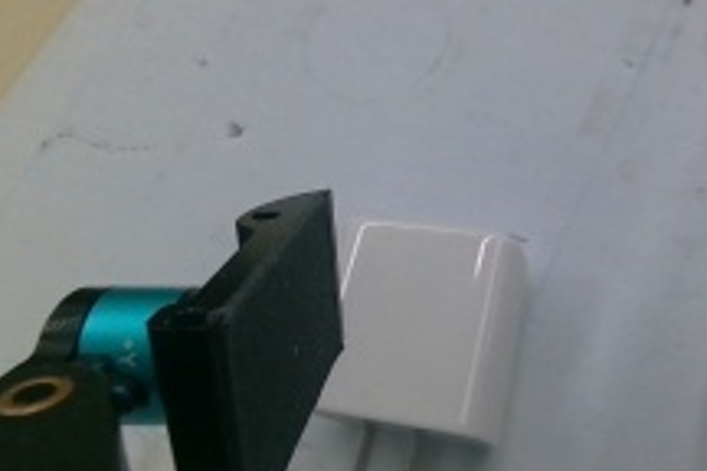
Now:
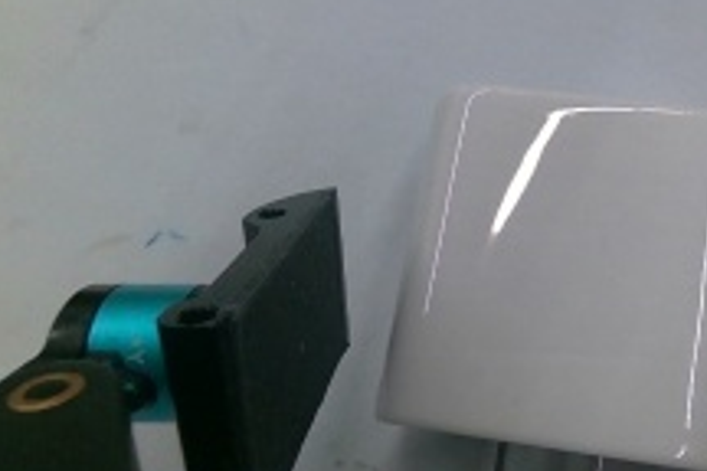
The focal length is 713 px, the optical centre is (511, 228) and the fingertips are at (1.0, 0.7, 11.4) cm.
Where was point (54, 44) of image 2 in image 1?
[139, 185]
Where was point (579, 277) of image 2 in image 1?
[407, 328]
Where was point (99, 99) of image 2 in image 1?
[164, 219]
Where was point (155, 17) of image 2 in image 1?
[200, 167]
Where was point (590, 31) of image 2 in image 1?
[462, 173]
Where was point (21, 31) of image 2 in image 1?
[121, 177]
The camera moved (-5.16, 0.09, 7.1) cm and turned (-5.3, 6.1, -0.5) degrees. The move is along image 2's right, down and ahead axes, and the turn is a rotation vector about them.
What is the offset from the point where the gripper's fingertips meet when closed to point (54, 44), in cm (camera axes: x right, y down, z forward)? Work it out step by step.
In image 1: (139, 185)
Lens distortion: small
Without the rotation = (139, 185) rotated by (5.3, -6.1, 0.5) degrees = (32, 109)
Shift in y = 109 - 44 = 65 px
Pixels from centre = 109 - 228 = -119 px
Depth = (focal length * move down - pixels from centre * move ahead) / shift = (713 * 0.09 - (-119) * 7.1) / 65 = (64.17 - (-844.9)) / 65 = 909.07 / 65 = 14.0 cm
Right of the camera ~ -9.1 cm
Down from the camera ~ -3.7 cm
From the fingertips = (right, down, depth) - fingertips = (-9.1, -3.7, 14.0) - (1.0, 0.7, 11.4) = (-10.1, -4.4, 2.6) cm
Between the fingers? no
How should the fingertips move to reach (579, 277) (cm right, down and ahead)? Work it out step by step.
In image 1: (407, 328)
Lens distortion: small
Without the rotation = (407, 328) rotated by (5.3, -6.1, 0.5) degrees = (329, 262)
Shift in x = 329 - 579 = -250 px
Pixels from centre = 329 - 511 = -182 px
Depth = (focal length * move right - pixels from centre * move ahead) / shift = (713 * (-5.16) - (-182) * 7.1) / (-250) = (-3679.08 - (-1292.2)) / (-250) = -2386.88 / (-250) = 9.5 cm
Right of the camera = (x - centre x) * depth / focal length = (579 - 511) * 9.5 / 713 = 0.9 cm
Down from the camera = (y - centre y) * depth / focal length = (277 - 228) * 9.5 / 713 = 0.7 cm
From the fingertips = (right, down, depth) - fingertips = (0.9, 0.7, 9.5) - (1.0, 0.7, 11.4) = (-0.1, 0.0, -1.9) cm
Between the fingers? yes
